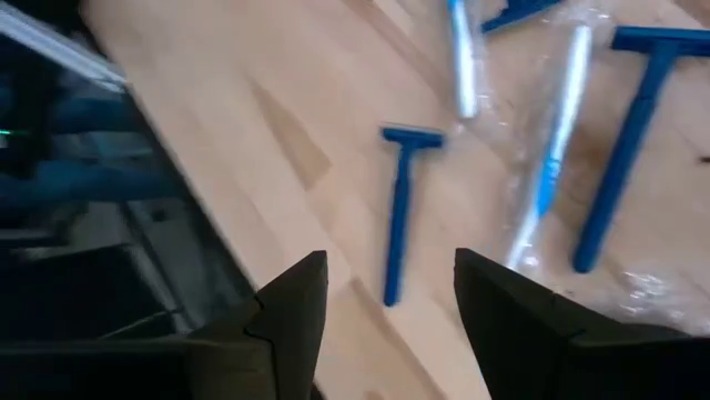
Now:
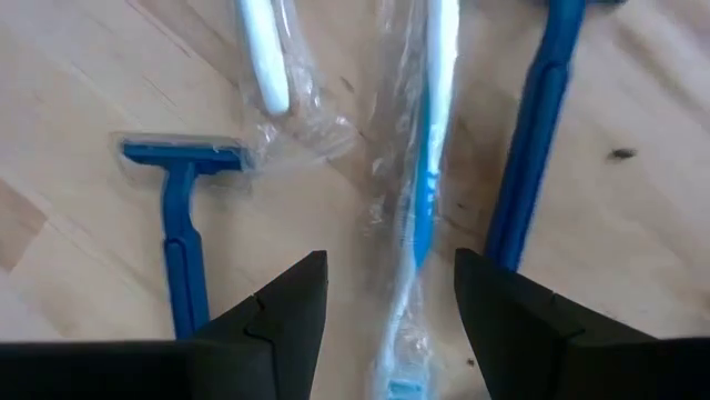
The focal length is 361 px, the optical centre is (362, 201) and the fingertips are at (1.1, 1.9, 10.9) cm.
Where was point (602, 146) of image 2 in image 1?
[690, 153]
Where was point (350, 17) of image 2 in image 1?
[518, 66]
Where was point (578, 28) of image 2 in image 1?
[665, 73]
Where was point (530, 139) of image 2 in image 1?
[621, 149]
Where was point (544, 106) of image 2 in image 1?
[632, 126]
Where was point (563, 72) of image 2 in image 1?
[648, 103]
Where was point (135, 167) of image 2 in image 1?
[385, 141]
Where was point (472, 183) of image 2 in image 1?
[586, 169]
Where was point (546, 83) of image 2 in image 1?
[635, 110]
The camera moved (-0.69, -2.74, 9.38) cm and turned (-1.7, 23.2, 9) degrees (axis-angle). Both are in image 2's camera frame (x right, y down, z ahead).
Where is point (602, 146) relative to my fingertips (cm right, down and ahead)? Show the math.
In image 1: (690, 153)
Lens distortion: small
With the camera's turn undone = (690, 153) rotated by (1.7, -23.2, -9) degrees = (479, 123)
Parallax in x = 479 - 602 = -123 px
Pixels from centre = 479 - 362 = 117 px
Depth = (focal length * move right - pixels from centre * move ahead) / parallax = (361 * (-0.69) - 117 * 9.38) / (-123) = (-249.09 - 1097.46) / (-123) = -1346.55 / (-123) = 10.9 cm
Right of the camera = (x - centre x) * depth / focal length = (602 - 362) * 10.9 / 361 = 7.2 cm
Down from the camera = (y - centre y) * depth / focal length = (146 - 201) * 10.9 / 361 = -1.7 cm
From the fingertips = (right, down, depth) - fingertips = (7.2, -1.7, 10.9) - (1.1, 1.9, 10.9) = (6.1, -3.6, 0.0) cm
If I closed now, would that point be between the fingertips? no
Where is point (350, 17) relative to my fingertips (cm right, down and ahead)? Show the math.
In image 1: (518, 66)
Lens distortion: small
With the camera's turn undone = (518, 66) rotated by (1.7, -23.2, -9) degrees = (343, 54)
Parallax in y = 54 - 17 = 37 px
Pixels from centre = 54 - 201 = -147 px
Depth = (focal length * move down - pixels from centre * move ahead) / parallax = (361 * (-2.74) - (-147) * 9.38) / 37 = (-989.14 - (-1378.86)) / 37 = 389.72 / 37 = 10.5 cm
Right of the camera = (x - centre x) * depth / focal length = (350 - 362) * 10.5 / 361 = -0.3 cm
Down from the camera = (y - centre y) * depth / focal length = (17 - 201) * 10.5 / 361 = -5.4 cm
From the fingertips = (right, down, depth) - fingertips = (-0.3, -5.4, 10.5) - (1.1, 1.9, 10.9) = (-1.4, -7.3, -0.4) cm
If I closed now, would that point be between the fingertips? no
